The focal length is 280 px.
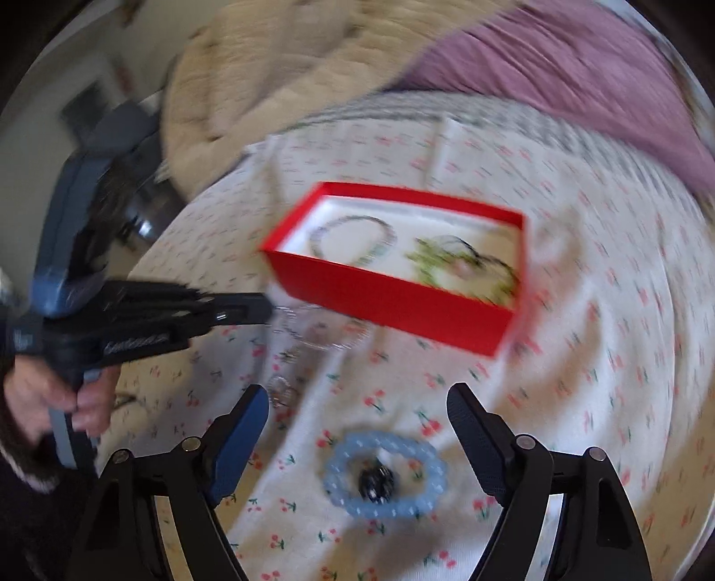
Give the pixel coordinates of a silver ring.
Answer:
(282,389)

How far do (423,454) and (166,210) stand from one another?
2.50 m

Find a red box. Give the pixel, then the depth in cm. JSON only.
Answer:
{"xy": [389, 304], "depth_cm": 17.5}

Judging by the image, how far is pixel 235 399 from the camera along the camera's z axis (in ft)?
0.64

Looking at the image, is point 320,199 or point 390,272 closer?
point 390,272

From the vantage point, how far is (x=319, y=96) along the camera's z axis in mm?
425

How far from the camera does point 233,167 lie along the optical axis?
0.48 meters

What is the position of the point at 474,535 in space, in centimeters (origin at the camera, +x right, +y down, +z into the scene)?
(6.6, 12.6, 10.9)

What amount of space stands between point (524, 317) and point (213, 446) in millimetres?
202

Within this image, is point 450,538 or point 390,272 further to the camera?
point 390,272

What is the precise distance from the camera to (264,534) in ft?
0.44

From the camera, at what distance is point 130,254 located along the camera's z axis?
4.285ft

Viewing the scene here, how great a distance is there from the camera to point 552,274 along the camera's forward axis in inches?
7.18

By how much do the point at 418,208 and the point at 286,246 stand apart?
0.11m

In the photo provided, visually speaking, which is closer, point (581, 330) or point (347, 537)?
point (347, 537)

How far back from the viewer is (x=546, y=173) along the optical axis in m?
0.22

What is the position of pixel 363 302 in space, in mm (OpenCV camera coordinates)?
(3, -8, 187)

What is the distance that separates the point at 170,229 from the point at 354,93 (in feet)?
1.46

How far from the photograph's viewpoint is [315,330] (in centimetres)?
21.4

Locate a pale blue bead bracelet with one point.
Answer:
[384,478]

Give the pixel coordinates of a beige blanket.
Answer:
[291, 67]
